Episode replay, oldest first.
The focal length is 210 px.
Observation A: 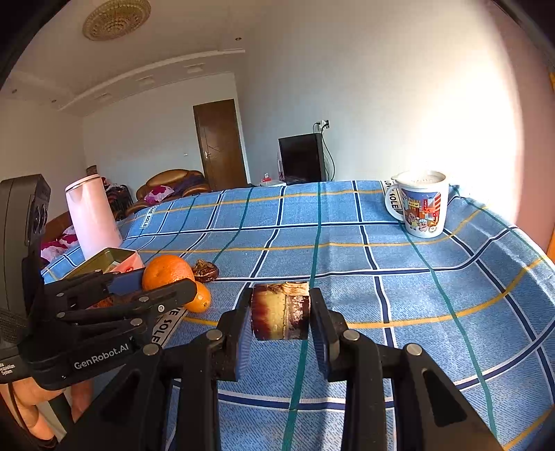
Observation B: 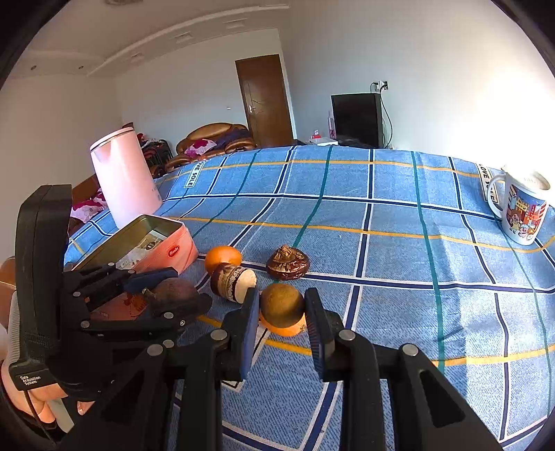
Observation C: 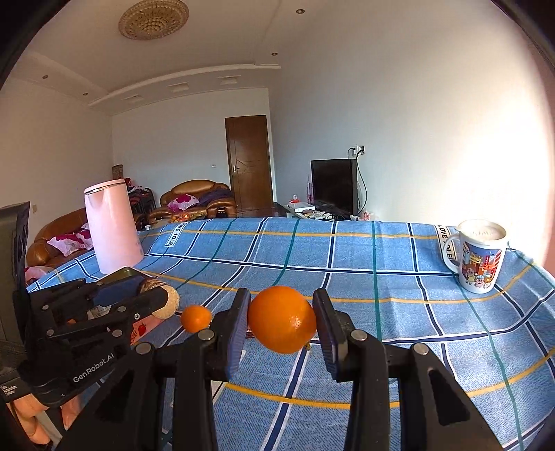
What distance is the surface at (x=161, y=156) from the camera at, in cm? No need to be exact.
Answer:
366
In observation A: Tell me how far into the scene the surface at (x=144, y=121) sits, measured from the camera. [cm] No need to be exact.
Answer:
318
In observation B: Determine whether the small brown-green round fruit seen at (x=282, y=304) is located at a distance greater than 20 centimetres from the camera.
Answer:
nope
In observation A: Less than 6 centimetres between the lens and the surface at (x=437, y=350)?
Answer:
nope
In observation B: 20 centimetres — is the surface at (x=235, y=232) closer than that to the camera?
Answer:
nope
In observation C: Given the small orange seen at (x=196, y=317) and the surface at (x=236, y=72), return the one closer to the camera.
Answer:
small orange seen at (x=196, y=317)
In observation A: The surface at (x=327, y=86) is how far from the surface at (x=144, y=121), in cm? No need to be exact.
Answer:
379
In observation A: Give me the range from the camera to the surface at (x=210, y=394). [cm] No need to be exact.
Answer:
5
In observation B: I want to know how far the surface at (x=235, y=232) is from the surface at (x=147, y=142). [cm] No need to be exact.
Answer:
415
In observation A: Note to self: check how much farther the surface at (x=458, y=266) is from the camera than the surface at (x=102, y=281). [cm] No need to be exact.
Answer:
8
